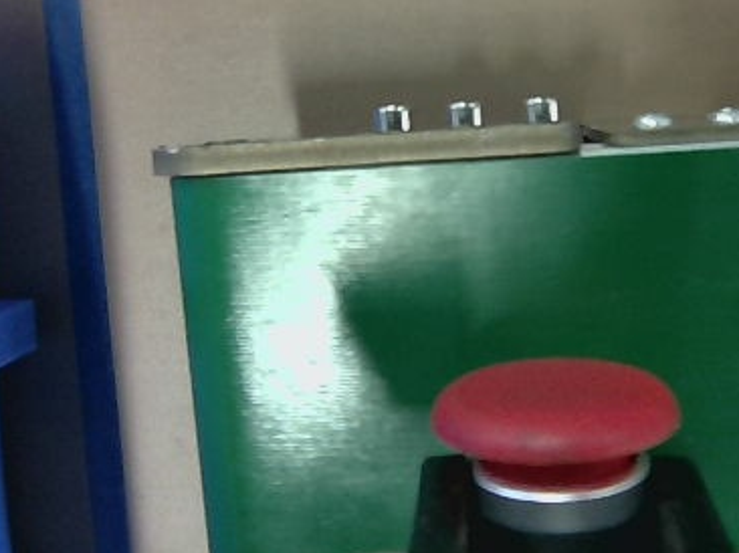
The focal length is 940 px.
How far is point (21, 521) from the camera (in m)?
0.256
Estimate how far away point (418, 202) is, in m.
0.175
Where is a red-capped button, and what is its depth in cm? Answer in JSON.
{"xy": [550, 424], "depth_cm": 13.4}
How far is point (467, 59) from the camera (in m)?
0.242
